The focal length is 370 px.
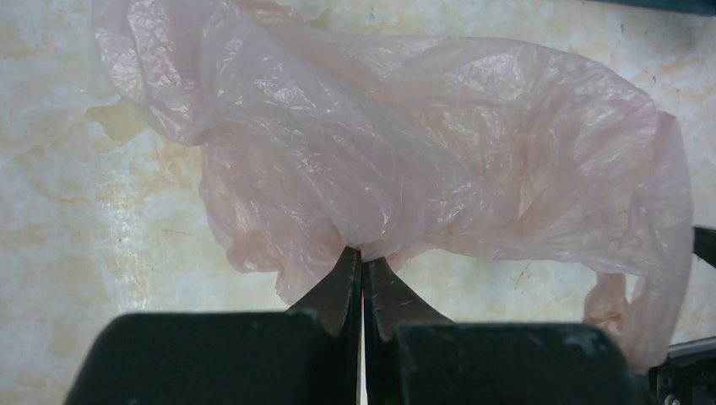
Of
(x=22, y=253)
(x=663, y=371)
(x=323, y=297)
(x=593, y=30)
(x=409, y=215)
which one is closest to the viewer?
(x=323, y=297)

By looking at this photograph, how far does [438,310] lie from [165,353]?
0.293 m

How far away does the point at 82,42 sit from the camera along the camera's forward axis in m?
0.233

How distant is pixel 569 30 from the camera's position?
11.96 inches

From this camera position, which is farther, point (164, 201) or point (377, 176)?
point (164, 201)

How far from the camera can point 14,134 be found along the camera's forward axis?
0.231 m

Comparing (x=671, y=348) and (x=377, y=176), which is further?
(x=671, y=348)

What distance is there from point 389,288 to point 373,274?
0.48 inches

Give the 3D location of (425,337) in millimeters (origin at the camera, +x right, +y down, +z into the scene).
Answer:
(6, 12, 33)

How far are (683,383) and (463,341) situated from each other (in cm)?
47.3

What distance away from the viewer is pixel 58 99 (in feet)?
0.766

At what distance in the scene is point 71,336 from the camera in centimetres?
24.8

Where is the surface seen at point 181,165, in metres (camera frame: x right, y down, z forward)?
(-0.127, -0.026, 0.252)

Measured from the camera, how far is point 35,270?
240mm

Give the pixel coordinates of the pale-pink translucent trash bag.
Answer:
[405,160]

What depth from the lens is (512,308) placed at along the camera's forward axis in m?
0.318

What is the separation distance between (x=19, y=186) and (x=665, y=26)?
0.522 m

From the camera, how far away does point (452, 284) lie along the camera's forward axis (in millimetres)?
304
